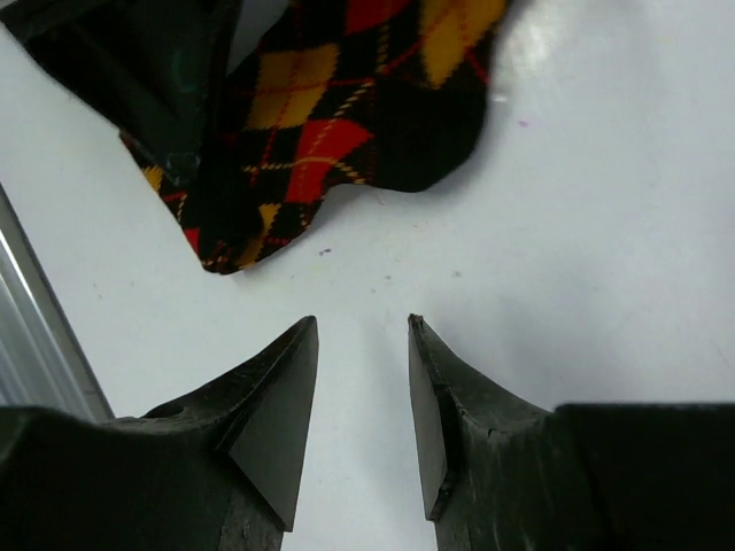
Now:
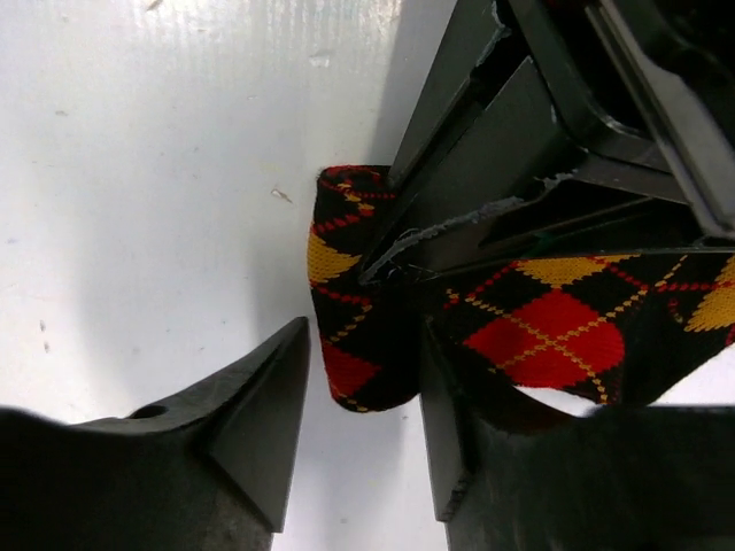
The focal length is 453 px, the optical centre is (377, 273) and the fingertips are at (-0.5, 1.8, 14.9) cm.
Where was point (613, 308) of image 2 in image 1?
[338, 107]
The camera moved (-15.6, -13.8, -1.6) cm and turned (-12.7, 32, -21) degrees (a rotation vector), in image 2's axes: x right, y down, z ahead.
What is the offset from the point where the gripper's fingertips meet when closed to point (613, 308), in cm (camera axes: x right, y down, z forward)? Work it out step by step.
Match in image 1: (338, 107)
Lens distortion: small
With the camera's turn undone = (338, 107) rotated by (12.7, -32, 21) degrees = (134, -131)
Parallax in x = 134 - 613 = -479 px
Pixels from centre = 134 - 377 = -243 px
Depth = (focal length * move right - pixels from centre * move ahead) / parallax = (453 * (-15.6) - (-243) * (-1.6)) / (-479) = (-7066.8 - 388.8) / (-479) = -7455.6 / (-479) = 15.6 cm
Right of the camera = (x - centre x) * depth / focal length = (613 - 377) * 15.6 / 453 = 8.1 cm
Down from the camera = (y - centre y) * depth / focal length = (308 - 273) * 15.6 / 453 = 1.2 cm
Offset = (right, down, depth) - fingertips = (8.1, 1.2, 15.6) - (-0.5, 1.8, 14.9) = (8.6, -0.6, 0.7) cm
If I closed now, would that point be between the fingertips? no
